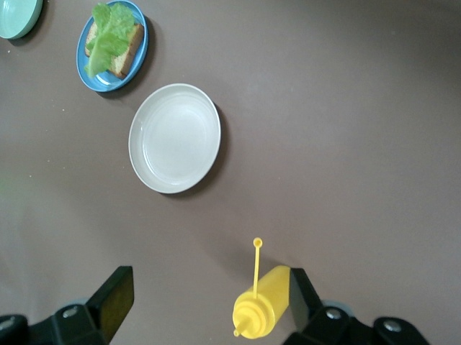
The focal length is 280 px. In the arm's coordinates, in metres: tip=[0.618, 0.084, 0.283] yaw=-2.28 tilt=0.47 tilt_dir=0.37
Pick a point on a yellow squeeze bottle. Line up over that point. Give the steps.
Yellow squeeze bottle: pixel (260, 307)
Going straight down, the gripper lands at: (299, 229)
Error right in the image: about -0.016 m
Error up in the image: about -0.067 m
Image right, in the arm's axes = (cos(yaw), sin(yaw)) = (cos(-2.28), sin(-2.28)) = (-0.651, -0.759)
Image up, in the arm's axes = (-sin(yaw), cos(yaw)) = (0.759, -0.651)
Move = error right * image right + error up * image up = -0.016 * (-0.651, -0.759) + (-0.067) * (0.759, -0.651) = (-0.040, 0.056) m
New position = tip + move = (0.618, 0.084) + (-0.040, 0.056) = (0.578, 0.140) m
Distance to move = sqrt((-0.040)^2 + 0.056^2) = 0.069 m
Already lined up (within 0.02 m)? 0.069 >= 0.02, so no
